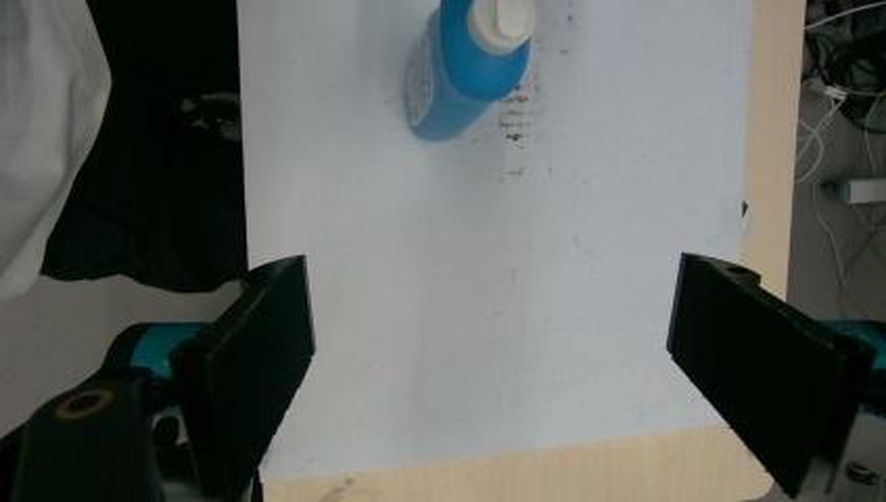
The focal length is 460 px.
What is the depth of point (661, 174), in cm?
46.0
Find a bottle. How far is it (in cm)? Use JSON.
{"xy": [469, 57], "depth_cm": 24.2}
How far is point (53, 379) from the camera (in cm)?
95.4
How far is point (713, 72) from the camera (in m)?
0.463
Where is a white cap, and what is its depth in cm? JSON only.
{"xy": [496, 26], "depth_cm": 21.8}
